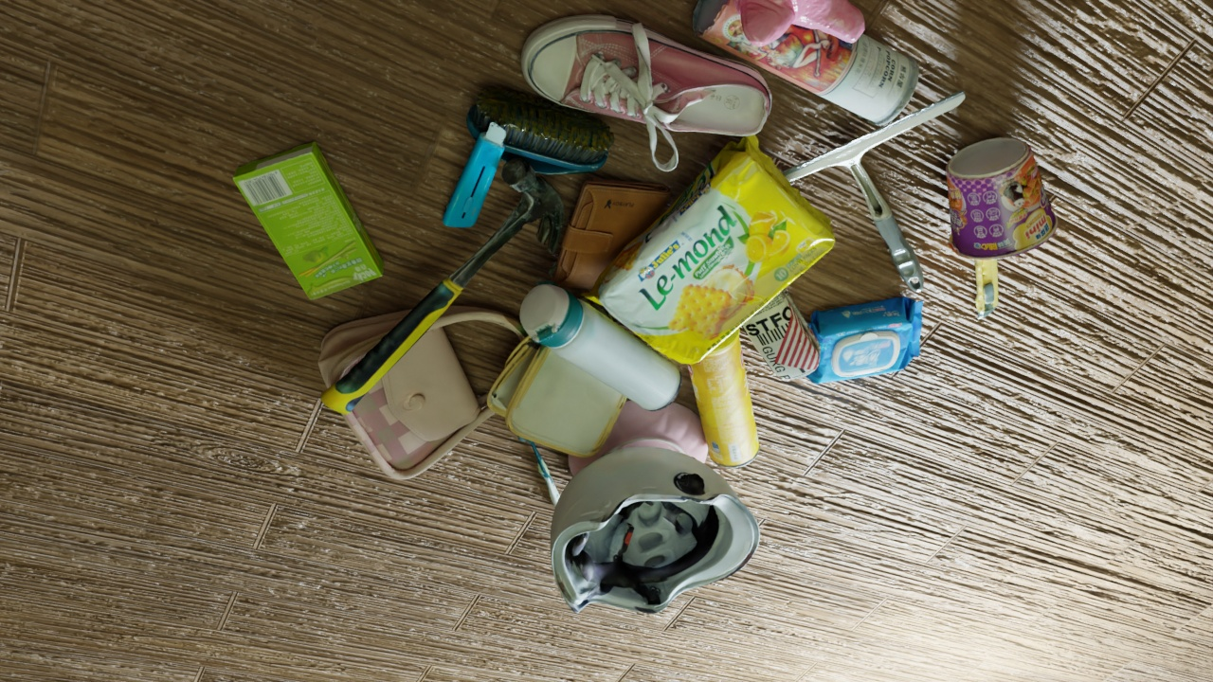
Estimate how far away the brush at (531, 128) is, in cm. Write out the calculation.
Opposite edges: (468, 110), (608, 157)
Real size parallel to the image plane ≈ 14.4 cm
Apparent size = √((608 − 468)² + (157 − 110)²) = 148 px
Focal length ≈ 870 px
Depth = focal length × real size / apparent size = 870 × 14.4 / 148 = 84.6 cm
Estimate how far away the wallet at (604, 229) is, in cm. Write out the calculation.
Opposite edges: (653, 184), (561, 285)
Real size parallel to the image plane ≈ 14.6 cm
Apparent size = √((653 − 561)² + (285 − 184)²) = 137 px
Depth = focal length × real size / apparent size = 870 × 14.6 / 137 = 92.7 cm
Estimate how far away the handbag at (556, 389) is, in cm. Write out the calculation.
Opposite edges: (501, 371), (606, 439)
Real size parallel to the image plane ≈ 14.8 cm
Apparent size = √((606 − 501)² + (439 − 371)²) = 125 px
Depth = focal length × real size / apparent size = 870 × 14.8 / 125 = 103.0 cm
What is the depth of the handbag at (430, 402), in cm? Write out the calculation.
Opposite edges: (327, 333), (517, 331)
Real size parallel to the image plane ≈ 22.1 cm
Apparent size = √((517 − 327)² + (333 − 331)²) = 190 px
Depth = focal length × real size / apparent size = 870 × 22.1 / 190 = 101.2 cm
